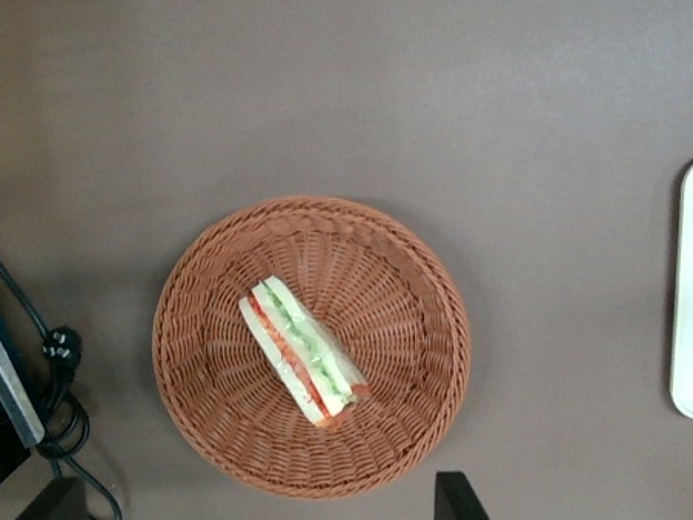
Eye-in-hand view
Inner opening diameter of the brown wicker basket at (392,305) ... 27.6 centimetres
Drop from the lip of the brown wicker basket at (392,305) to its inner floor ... 4.6 centimetres
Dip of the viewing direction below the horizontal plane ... 79 degrees
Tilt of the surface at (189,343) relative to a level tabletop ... 59 degrees
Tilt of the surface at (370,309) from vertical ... 89 degrees
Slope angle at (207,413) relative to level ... 58 degrees
